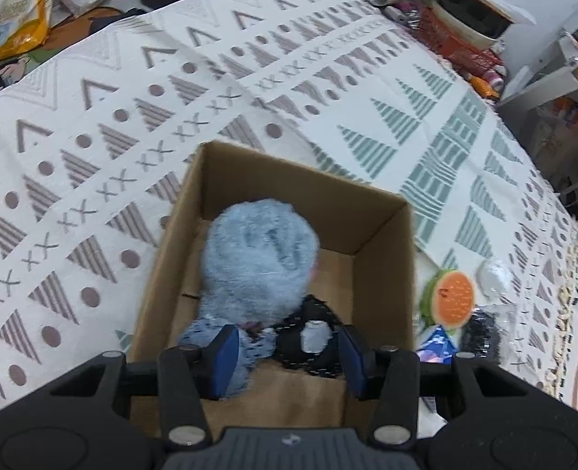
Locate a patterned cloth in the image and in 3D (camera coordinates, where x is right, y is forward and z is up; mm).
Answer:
[59,161], at (-216, 273, 72)

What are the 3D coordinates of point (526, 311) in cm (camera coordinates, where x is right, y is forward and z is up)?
(33.6, 40.2, -10.4)

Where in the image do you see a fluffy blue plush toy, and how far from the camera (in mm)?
[261, 259], 227 mm

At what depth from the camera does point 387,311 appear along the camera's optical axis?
240mm

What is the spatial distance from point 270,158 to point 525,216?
0.444m

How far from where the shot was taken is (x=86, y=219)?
0.266 metres

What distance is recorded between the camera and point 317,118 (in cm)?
39.8

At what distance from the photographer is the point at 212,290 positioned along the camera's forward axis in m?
0.220

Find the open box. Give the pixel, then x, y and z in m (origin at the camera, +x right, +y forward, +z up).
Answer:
(381,236), at (0.074, 0.276, -0.001)

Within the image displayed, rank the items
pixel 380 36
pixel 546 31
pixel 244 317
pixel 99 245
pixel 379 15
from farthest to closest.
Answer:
1. pixel 546 31
2. pixel 379 15
3. pixel 380 36
4. pixel 99 245
5. pixel 244 317

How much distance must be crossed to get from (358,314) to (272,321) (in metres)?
0.087

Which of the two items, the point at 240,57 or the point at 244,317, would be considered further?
the point at 240,57

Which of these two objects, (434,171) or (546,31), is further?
(546,31)

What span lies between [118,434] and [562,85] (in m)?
0.770

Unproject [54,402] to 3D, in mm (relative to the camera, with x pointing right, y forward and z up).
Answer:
(-53, 59, -37)

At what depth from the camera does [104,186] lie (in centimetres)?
28.3

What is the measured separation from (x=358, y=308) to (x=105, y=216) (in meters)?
0.232

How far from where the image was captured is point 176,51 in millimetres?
358

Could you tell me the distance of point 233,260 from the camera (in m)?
0.220

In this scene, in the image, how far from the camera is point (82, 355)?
0.737ft
